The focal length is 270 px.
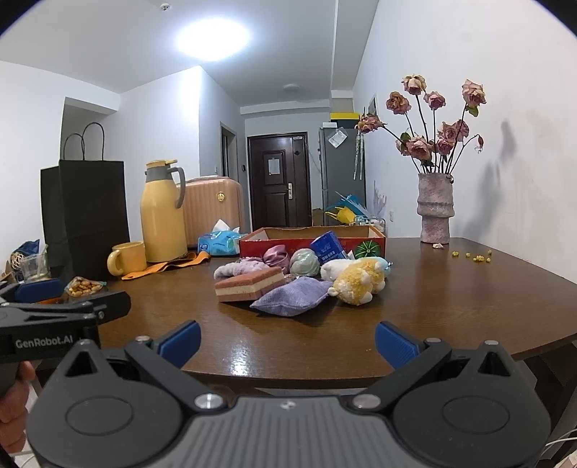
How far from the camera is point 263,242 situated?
0.585 meters

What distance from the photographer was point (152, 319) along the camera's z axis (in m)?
0.368

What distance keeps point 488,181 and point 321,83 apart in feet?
12.312

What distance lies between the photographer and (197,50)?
7.341 ft

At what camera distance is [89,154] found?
115.40 inches

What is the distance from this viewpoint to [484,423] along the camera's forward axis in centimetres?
3.9

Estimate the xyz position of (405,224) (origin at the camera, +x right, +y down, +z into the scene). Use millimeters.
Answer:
(817, -245, 1774)

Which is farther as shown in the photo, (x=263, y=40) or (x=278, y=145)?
(x=278, y=145)

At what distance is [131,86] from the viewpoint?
8.697 ft

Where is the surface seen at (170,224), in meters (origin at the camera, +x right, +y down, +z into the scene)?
(-0.357, -0.103, 0.736)

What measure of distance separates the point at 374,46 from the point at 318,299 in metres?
2.574

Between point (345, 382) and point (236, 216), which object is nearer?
point (345, 382)

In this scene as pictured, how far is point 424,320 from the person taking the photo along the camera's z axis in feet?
1.064

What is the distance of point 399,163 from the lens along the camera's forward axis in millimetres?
1789

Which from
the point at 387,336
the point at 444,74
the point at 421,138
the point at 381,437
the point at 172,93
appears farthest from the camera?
the point at 172,93

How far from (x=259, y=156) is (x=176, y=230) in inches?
180.14

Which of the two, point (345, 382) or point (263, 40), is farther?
point (263, 40)

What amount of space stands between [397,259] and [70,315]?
66.6cm

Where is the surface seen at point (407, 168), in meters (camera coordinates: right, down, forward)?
(0.792, -0.614, 1.611)

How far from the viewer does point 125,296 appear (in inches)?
6.59

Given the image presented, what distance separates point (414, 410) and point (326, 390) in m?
0.206

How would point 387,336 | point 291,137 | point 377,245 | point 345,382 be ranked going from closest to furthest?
1. point 387,336
2. point 345,382
3. point 377,245
4. point 291,137

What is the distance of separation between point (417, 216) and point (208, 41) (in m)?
2.733
